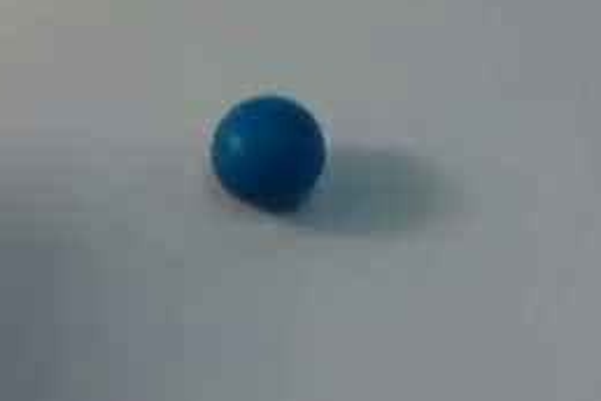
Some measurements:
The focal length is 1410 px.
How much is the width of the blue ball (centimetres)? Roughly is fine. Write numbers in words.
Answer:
Four centimetres
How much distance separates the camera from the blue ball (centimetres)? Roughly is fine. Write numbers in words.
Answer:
Fifty-two centimetres
